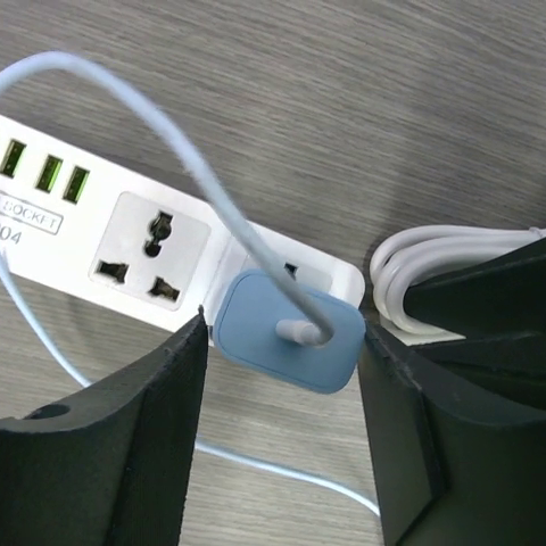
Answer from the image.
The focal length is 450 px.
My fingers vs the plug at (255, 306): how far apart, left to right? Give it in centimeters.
0.8 cm to the left

